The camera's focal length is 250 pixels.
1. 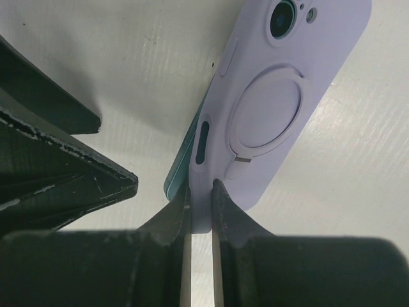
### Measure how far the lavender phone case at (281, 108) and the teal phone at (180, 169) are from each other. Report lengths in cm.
7.0 cm

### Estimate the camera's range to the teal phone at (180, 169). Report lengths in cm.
13.9 cm

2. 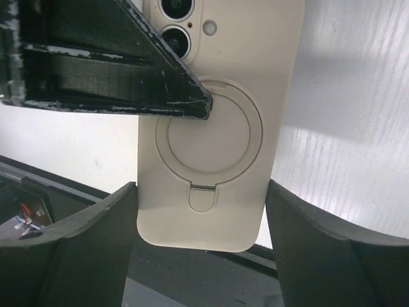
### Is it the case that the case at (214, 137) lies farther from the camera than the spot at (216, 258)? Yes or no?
No

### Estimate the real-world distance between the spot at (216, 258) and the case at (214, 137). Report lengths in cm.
20.8 cm

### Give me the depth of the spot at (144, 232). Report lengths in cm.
14.7 cm

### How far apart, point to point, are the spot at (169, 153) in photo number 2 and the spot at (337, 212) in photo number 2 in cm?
15.3 cm

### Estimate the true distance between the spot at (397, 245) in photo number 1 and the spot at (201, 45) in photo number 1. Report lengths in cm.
20.6 cm

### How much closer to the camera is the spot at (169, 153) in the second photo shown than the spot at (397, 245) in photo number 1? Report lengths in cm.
5.8 cm

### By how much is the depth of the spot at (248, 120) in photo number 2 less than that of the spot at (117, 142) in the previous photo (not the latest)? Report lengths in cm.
6.6 cm

